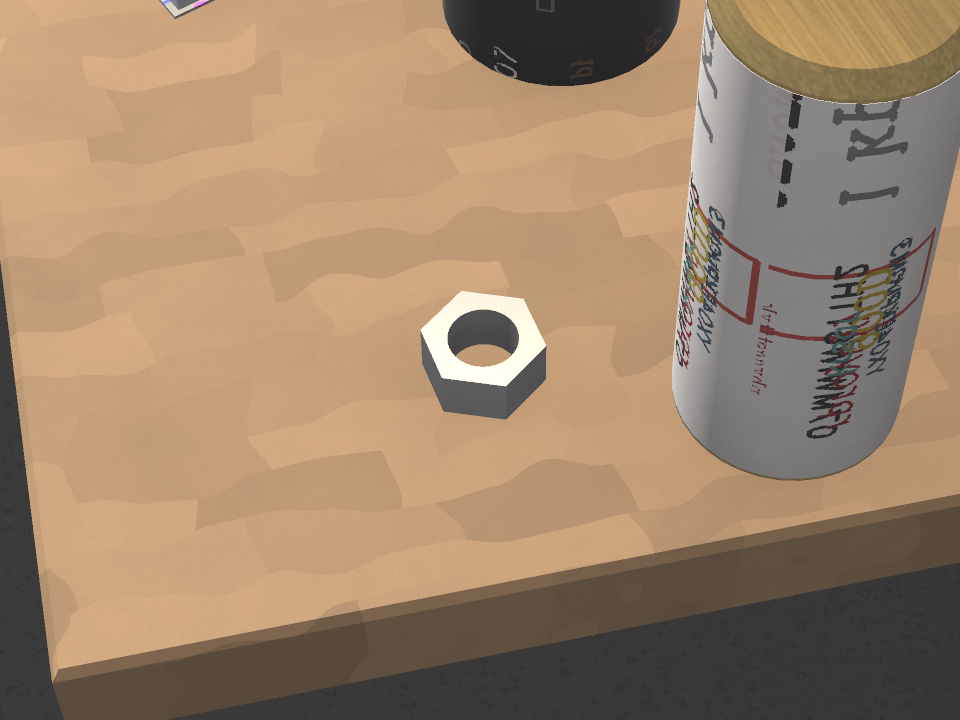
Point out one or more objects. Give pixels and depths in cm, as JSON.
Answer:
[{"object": "nut", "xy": [479, 328], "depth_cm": 55.0}]

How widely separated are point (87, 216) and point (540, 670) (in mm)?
781

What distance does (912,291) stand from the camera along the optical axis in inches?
19.06

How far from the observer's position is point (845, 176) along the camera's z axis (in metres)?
0.44

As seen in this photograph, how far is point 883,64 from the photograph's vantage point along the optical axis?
42.5 centimetres

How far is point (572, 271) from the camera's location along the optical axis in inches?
22.36

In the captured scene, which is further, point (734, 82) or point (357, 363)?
point (357, 363)

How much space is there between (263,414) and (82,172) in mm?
90

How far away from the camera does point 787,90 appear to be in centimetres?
42.8

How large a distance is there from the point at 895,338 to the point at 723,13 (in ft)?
0.31

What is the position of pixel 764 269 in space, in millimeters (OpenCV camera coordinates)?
(57, -18, 470)

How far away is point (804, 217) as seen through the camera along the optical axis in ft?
1.49

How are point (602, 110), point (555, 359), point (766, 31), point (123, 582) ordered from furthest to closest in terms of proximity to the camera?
point (602, 110) → point (555, 359) → point (123, 582) → point (766, 31)

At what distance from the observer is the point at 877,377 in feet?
1.65

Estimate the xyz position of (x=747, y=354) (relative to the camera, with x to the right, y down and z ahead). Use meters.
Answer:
(0.057, -0.001, 0.494)

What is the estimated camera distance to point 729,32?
17.07 inches

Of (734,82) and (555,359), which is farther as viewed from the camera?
(555,359)

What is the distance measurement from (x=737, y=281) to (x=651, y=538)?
0.239 ft
